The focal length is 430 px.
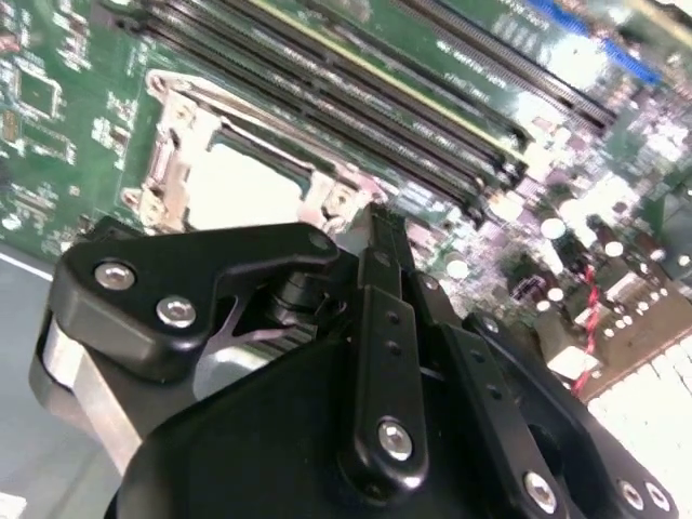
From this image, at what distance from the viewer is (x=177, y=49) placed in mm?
151

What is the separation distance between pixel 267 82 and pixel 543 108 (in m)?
0.10

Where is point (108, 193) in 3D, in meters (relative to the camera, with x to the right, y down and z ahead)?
(-0.106, -0.028, 0.192)

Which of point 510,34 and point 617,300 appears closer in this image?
point 510,34

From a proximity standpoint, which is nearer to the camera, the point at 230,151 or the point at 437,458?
the point at 437,458

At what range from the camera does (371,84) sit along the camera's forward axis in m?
0.15

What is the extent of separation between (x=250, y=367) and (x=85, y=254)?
18.0 centimetres

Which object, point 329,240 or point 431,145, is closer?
point 329,240

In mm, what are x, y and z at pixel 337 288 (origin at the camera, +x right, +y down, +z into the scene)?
(-2, 9, 116)

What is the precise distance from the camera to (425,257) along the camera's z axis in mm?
190

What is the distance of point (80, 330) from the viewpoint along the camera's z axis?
0.07 m

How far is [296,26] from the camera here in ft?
0.46

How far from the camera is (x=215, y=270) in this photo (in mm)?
87

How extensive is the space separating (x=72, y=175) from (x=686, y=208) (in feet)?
0.83

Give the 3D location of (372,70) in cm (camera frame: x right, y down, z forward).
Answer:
(1.0, -6.4, 14.7)

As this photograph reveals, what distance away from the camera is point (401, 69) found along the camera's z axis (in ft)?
0.48

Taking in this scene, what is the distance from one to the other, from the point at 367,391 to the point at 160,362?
34 millimetres

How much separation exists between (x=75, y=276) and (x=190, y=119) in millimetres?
108

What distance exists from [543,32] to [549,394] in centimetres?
11.2

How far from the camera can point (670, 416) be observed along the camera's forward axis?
0.482 ft

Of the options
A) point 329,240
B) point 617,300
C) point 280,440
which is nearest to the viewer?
point 280,440

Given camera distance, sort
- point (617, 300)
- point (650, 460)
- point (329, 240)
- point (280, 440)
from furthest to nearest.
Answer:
point (617, 300), point (650, 460), point (329, 240), point (280, 440)

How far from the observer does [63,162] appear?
0.19 m
